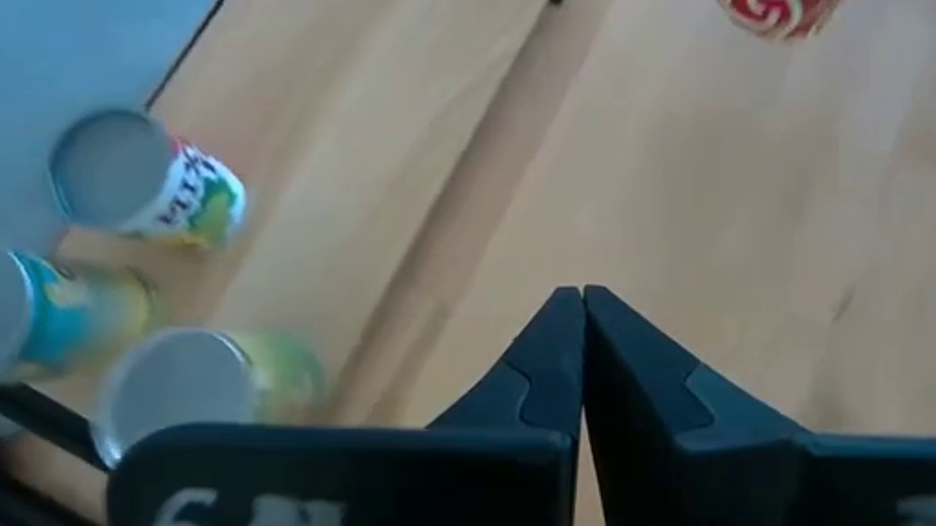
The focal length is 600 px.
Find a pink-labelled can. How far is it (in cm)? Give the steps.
Position in the image: (143, 186)
Opposite edges: (136, 235), (160, 124)
Span in pixels = sqrt((160 - 136)**2 + (235 - 124)**2) = 114 px
Real span ~ 5.8 cm
Depth = focal length * real span / span in pixels = 600 * 5.8 / 114 = 30.5 cm
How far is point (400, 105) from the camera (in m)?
0.393
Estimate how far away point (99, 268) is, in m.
0.321
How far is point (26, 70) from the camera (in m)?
1.361
